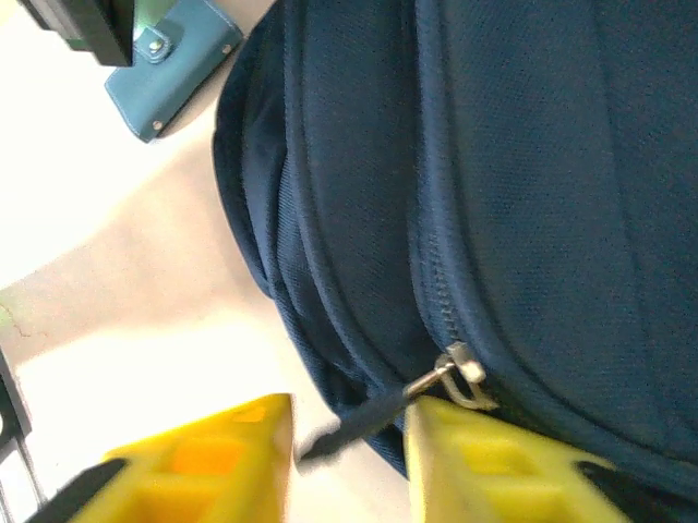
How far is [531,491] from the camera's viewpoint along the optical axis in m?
0.058

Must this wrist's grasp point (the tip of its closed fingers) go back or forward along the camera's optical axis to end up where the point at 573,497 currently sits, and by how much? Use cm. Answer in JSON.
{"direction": "back", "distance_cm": 3.8}

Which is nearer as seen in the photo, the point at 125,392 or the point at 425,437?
the point at 425,437

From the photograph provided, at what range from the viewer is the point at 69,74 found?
0.373 metres

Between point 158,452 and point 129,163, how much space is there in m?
0.303

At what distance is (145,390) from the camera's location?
0.877 feet

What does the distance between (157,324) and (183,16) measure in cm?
22.2

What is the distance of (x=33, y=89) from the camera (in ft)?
1.270

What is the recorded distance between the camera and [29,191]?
1.161 feet

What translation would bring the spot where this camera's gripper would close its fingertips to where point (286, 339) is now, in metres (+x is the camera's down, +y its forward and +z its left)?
(0.010, 0.146, 0.035)

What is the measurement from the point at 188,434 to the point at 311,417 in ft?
0.531

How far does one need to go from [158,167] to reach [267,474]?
0.288m

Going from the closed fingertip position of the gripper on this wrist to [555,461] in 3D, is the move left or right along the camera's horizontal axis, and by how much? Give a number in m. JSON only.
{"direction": "right", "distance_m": 0.030}

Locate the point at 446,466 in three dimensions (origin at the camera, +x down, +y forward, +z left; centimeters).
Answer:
(3.0, 6.3, -1.5)

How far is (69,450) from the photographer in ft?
0.913

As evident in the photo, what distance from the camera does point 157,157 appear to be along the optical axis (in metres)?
0.309

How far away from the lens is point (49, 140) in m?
0.361

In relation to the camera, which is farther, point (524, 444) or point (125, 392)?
point (125, 392)

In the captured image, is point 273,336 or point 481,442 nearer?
point 481,442

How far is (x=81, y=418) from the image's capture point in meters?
0.281

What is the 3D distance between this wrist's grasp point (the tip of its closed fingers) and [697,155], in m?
0.102

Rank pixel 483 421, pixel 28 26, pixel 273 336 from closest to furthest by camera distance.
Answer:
pixel 483 421
pixel 273 336
pixel 28 26

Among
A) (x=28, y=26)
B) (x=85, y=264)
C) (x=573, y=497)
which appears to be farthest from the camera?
(x=28, y=26)

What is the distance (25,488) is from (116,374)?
0.303 feet

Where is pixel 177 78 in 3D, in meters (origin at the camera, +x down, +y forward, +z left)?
(-0.128, 0.297, 0.118)

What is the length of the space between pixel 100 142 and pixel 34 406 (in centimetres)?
20.2

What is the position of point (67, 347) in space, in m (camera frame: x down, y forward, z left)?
(0.060, 0.299, 0.197)
